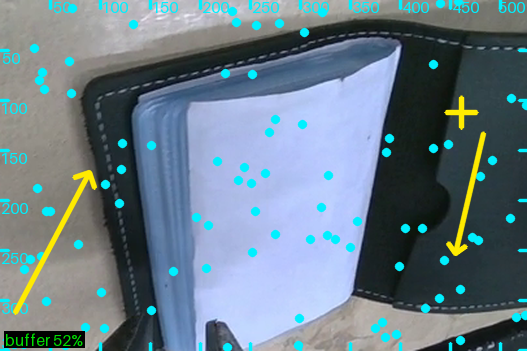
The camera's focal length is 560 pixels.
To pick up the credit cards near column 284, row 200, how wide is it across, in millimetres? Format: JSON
{"estimate_mm": 68}
